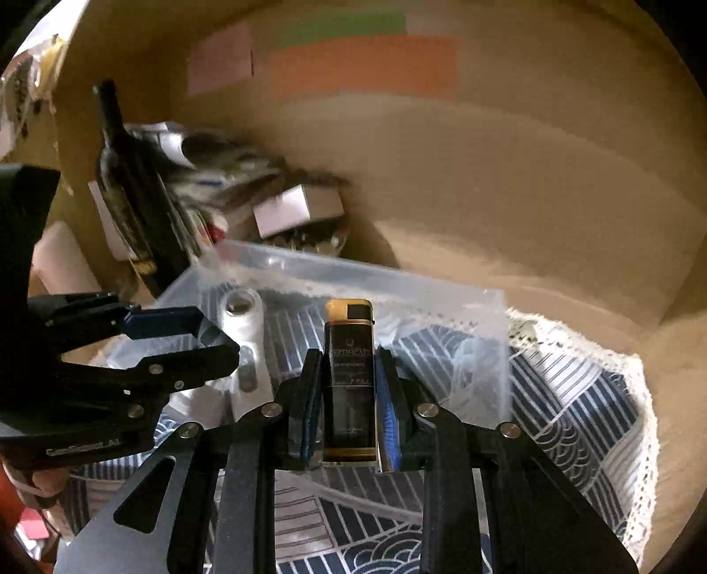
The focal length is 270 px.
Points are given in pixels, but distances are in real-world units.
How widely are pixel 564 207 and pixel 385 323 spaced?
0.686 feet

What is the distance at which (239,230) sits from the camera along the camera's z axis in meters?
0.281

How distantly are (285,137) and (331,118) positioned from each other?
68 millimetres

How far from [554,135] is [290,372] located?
309 mm

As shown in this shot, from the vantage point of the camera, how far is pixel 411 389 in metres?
0.091

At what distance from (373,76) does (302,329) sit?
25.5cm

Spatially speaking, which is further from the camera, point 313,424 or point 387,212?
point 387,212

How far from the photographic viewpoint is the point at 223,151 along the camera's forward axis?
10.88 inches

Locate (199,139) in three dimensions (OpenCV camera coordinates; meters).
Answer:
(-0.158, -0.165, 0.228)

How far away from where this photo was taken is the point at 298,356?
0.771ft

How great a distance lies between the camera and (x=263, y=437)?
0.215 feet

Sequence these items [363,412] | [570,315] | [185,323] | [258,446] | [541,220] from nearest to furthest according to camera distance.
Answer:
[258,446], [363,412], [185,323], [541,220], [570,315]

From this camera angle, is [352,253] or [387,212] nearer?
[387,212]

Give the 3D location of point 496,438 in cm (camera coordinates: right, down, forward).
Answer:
(4.4, 4.3, 6.4)

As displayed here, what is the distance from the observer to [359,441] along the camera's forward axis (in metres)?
0.101

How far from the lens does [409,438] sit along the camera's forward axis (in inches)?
2.76

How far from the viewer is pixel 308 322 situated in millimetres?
264

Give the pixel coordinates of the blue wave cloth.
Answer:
[574, 397]
